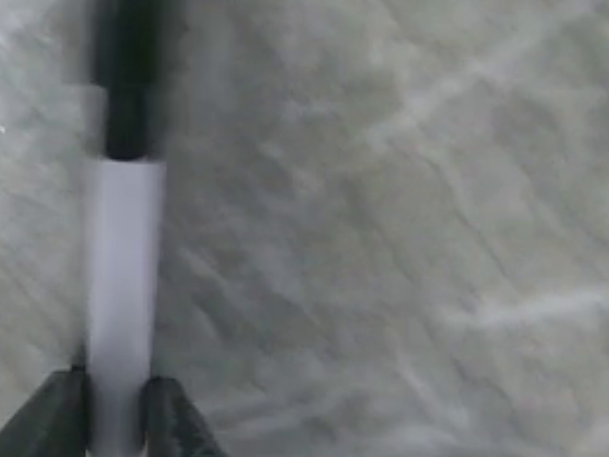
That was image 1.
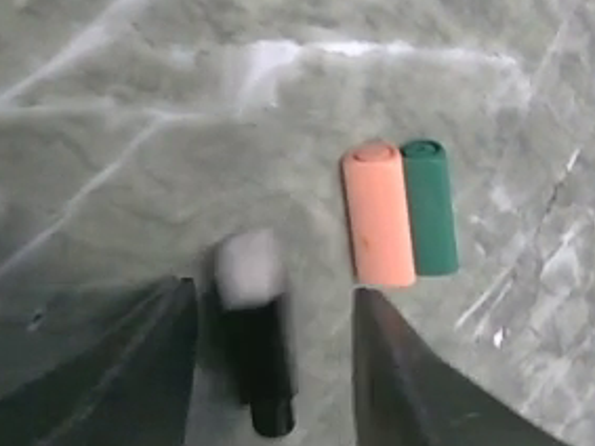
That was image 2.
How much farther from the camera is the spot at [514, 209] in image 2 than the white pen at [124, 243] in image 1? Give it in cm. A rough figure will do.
9 cm
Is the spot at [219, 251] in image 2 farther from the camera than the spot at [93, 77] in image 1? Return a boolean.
true
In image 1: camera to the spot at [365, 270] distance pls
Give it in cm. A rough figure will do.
15 cm
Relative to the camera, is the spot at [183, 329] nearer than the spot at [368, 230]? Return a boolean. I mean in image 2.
true
